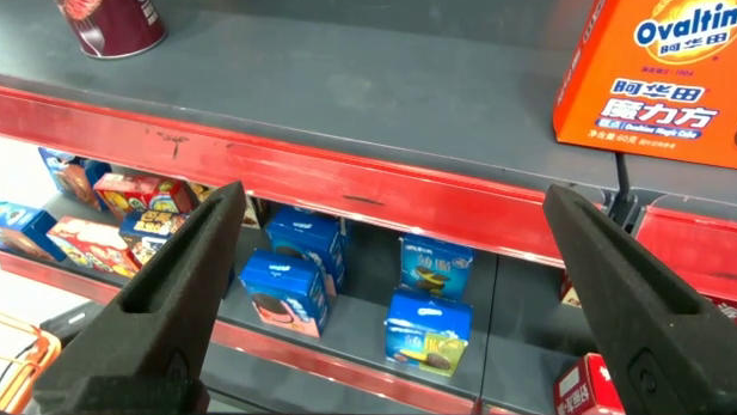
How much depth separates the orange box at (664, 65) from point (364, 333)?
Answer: 41.9 cm
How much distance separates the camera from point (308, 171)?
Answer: 24.1 cm
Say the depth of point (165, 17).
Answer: 36.4 cm
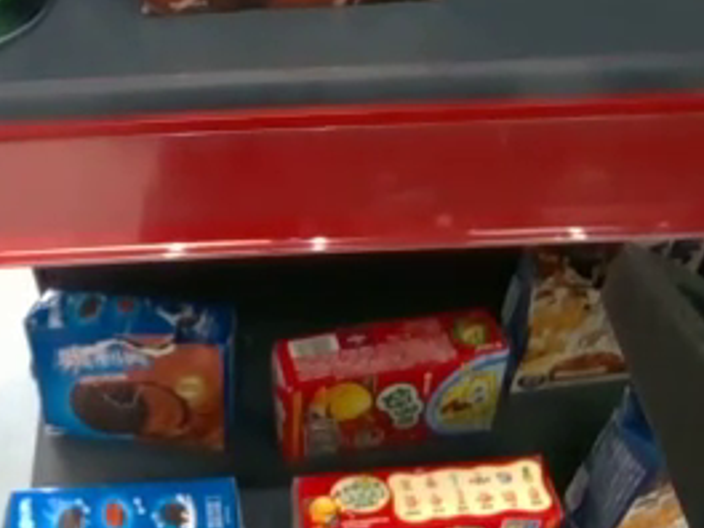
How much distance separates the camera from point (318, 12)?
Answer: 26.6 cm
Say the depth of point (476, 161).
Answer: 24.9 cm
